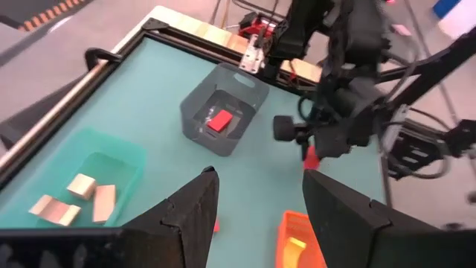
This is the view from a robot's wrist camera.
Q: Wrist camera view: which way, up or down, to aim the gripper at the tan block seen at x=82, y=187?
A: Down
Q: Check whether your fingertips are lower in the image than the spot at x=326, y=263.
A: Nope
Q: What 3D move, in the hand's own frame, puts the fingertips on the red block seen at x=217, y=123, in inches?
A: 2.5 inches to the left; 4.2 inches down; 17.0 inches forward
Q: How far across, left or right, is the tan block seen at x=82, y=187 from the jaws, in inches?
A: 10.6 inches to the left
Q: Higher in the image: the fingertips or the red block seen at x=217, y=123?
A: The red block seen at x=217, y=123
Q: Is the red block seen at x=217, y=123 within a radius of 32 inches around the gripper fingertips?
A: Yep
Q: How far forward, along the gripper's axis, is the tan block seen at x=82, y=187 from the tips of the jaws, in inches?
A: Approx. 9.5 inches
